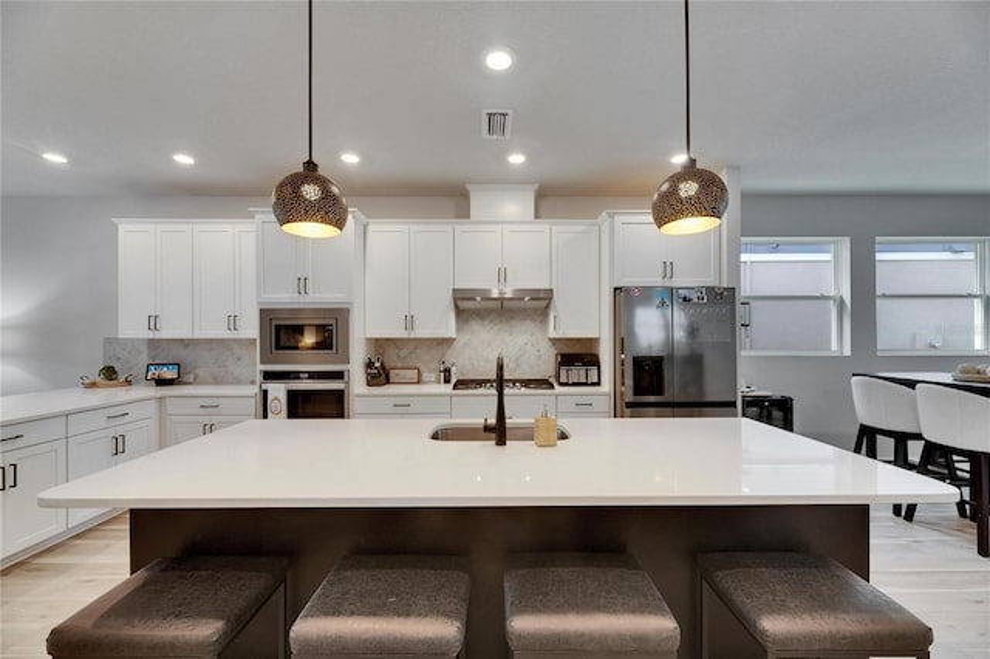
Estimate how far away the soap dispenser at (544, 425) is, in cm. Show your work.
Opposite edges: (546, 407), (546, 447)
Physical span: about 14.9 cm
Span in the image = 447 - 407 = 40 px
Focal length: about 480 px
Distance = focal length * physical span / span in the image = 480 * 14.9 / 40 = 178.8 cm
